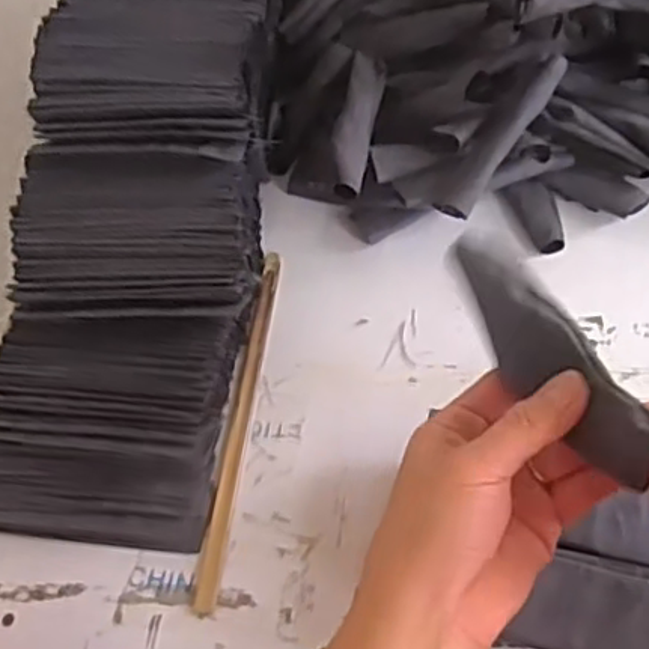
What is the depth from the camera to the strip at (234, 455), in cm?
61.4
